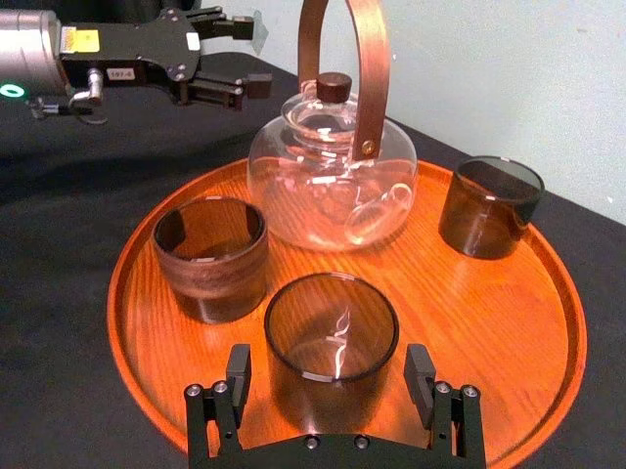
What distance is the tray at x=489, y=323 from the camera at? roughly 25.9 centimeters
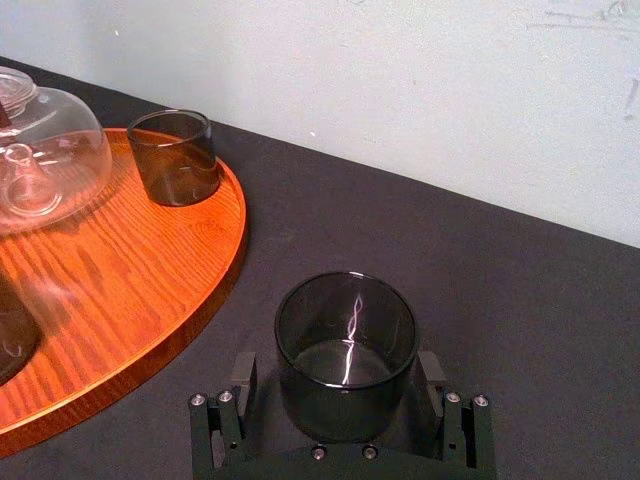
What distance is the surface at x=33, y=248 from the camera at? roughly 29.3 centimeters
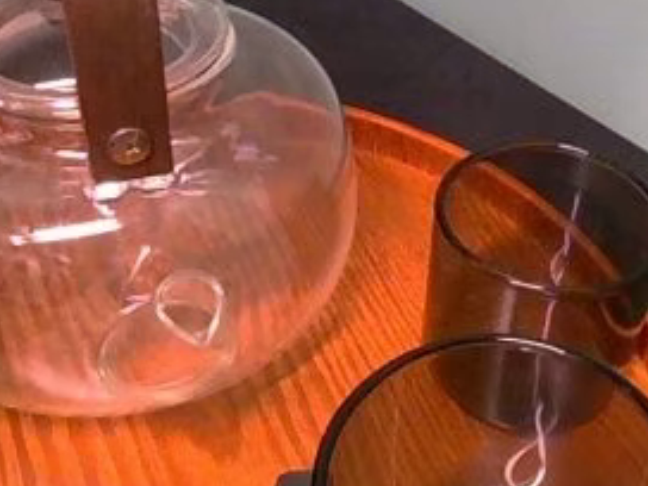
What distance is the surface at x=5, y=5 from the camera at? roughly 25.9 centimeters
